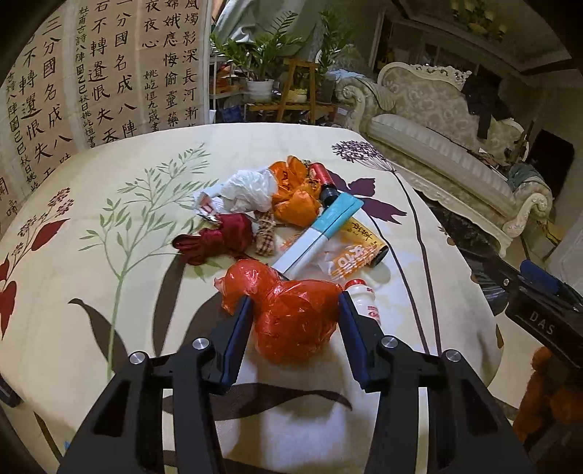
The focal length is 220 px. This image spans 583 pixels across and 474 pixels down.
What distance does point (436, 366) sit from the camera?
0.202 feet

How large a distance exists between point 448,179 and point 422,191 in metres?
0.23

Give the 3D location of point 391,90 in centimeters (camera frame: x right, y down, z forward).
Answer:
(91.2, -144.2, 157.9)

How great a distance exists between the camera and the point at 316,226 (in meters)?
0.18

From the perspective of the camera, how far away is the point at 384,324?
15.4cm

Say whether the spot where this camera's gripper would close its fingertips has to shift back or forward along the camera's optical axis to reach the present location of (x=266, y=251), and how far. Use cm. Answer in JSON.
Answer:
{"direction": "forward", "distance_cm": 5.1}

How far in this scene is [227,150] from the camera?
318 mm

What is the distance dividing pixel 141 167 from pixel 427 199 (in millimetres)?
1751

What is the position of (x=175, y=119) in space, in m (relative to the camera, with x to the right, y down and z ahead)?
(-0.540, -0.569, 0.797)

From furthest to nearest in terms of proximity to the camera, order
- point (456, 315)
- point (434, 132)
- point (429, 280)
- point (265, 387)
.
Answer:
point (434, 132) → point (429, 280) → point (456, 315) → point (265, 387)

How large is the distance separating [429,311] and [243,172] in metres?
0.20

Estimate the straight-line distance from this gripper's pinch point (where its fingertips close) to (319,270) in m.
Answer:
0.05

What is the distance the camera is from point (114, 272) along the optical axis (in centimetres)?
15.1

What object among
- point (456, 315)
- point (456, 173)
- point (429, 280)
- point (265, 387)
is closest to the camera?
point (265, 387)

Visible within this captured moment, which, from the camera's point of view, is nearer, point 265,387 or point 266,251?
point 265,387

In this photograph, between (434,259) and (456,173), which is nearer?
(434,259)

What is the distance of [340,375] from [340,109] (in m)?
2.80

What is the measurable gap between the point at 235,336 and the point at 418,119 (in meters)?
2.20

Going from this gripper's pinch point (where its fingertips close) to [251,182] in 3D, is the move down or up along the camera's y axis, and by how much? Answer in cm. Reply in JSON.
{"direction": "up", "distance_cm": 8.5}

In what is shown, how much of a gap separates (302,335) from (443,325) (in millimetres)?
135

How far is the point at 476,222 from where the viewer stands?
123.3 centimetres

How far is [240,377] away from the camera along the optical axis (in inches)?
4.67

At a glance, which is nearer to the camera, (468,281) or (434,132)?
(468,281)

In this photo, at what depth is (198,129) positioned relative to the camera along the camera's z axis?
385mm

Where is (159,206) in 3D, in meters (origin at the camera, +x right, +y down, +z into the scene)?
(-0.151, -0.043, 0.215)

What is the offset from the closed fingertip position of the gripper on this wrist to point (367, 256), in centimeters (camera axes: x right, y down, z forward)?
(5.7, -2.5, 3.8)

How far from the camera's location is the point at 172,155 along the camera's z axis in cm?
30.1
